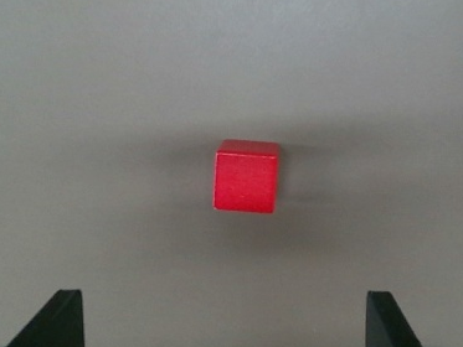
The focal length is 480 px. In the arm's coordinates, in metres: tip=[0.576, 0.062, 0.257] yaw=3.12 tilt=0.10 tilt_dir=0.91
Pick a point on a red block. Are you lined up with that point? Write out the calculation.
Red block: at (245, 174)
Spot straight below the gripper: (259, 153)
Gap right in the image: about -0.011 m
Gap up in the image: about -0.015 m
Image right, in the arm's axes = (cos(yaw), sin(yaw)) = (cos(3.12), sin(3.12)) = (-1.000, 0.022)
Image up, in the arm's axes = (-sin(yaw), cos(yaw)) = (-0.022, -1.000)
Move = gap right * image right + gap up * image up = -0.011 * (-1.000, 0.022) + (-0.015) * (-0.022, -1.000) = (0.011, 0.015) m
Target = tip + move = (0.576, 0.062) + (0.011, 0.015) = (0.587, 0.077) m
Distance to move = sqrt(0.011^2 + 0.015^2) = 0.019 m
Lined up (within 0.02 m)? 0.019 < 0.02, so yes
